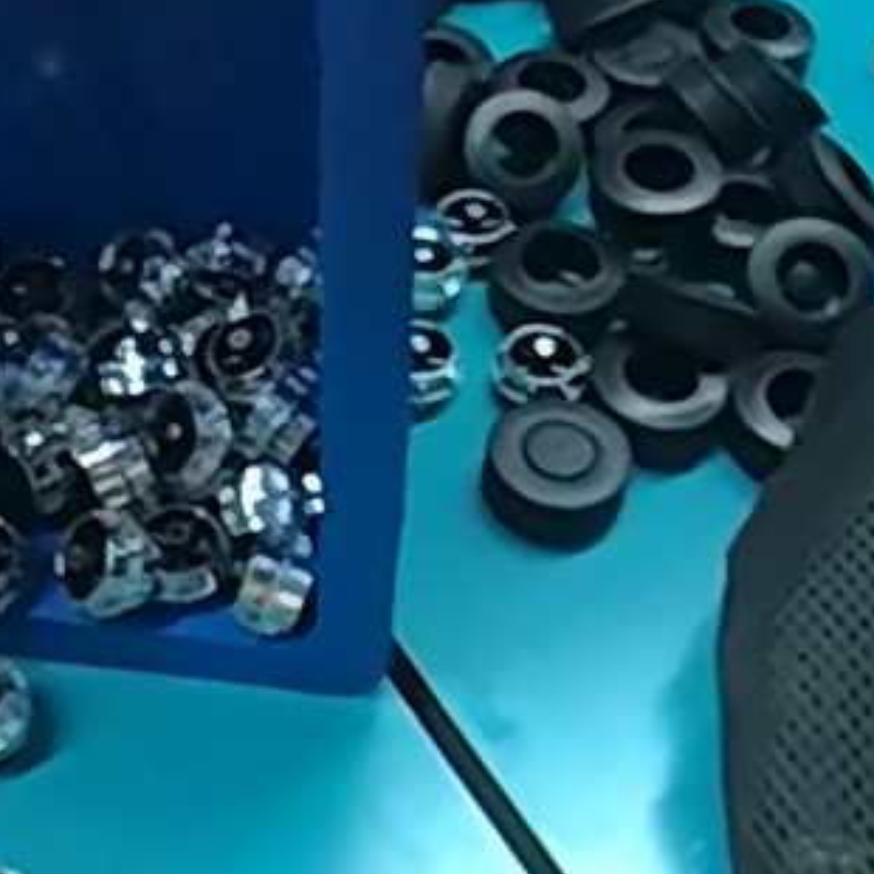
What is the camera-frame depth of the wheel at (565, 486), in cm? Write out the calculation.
Edges: (479, 471), (633, 471)
Actual size across the view ~ 4.0 cm
Size in pixels = 633 - 479 = 154 px
Focal length ~ 1730 px
Distance = focal length * actual size / size in pixels = 1730 * 4.0 / 154 = 44.9 cm
